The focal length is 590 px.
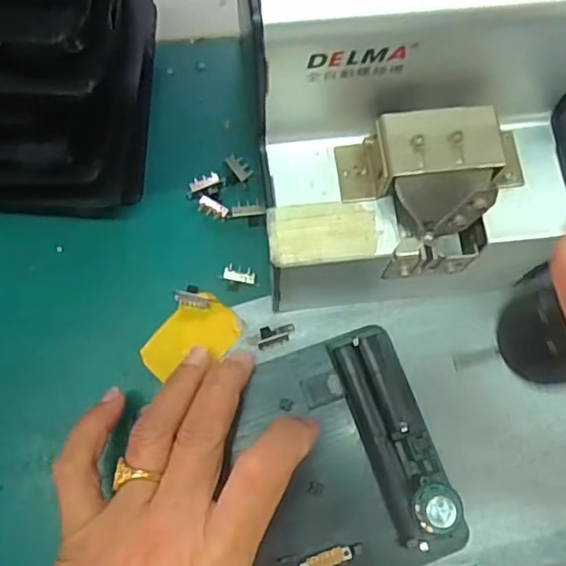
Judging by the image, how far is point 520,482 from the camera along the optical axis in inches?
11.13

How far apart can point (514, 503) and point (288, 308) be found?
142 millimetres

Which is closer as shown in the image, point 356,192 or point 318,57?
point 318,57

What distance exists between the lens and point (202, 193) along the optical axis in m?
0.32

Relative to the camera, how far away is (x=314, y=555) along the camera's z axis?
269mm

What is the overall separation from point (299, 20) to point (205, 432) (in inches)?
6.38

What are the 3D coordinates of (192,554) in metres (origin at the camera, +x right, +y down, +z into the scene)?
(-0.033, 0.099, 0.216)

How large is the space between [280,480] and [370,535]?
81 mm

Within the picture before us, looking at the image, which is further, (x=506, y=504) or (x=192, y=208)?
(x=192, y=208)

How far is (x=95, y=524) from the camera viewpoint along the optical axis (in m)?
0.23

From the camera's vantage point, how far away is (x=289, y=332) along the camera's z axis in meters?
0.30

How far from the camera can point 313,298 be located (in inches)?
11.86

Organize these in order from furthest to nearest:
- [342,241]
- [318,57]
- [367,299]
[367,299]
[342,241]
[318,57]

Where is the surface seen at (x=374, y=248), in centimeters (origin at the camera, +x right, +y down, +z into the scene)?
(3.6, -1.3, 23.2)

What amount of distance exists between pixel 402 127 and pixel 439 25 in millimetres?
38

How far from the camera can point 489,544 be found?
0.28 m

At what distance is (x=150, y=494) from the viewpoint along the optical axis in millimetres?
235

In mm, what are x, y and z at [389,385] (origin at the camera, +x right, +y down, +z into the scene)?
(51, 49, 285)

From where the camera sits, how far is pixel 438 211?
0.775 ft

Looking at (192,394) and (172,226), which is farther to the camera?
(172,226)

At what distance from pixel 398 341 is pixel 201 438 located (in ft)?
0.36

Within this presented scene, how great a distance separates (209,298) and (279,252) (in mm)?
85

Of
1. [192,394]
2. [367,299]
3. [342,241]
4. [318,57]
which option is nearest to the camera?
[318,57]
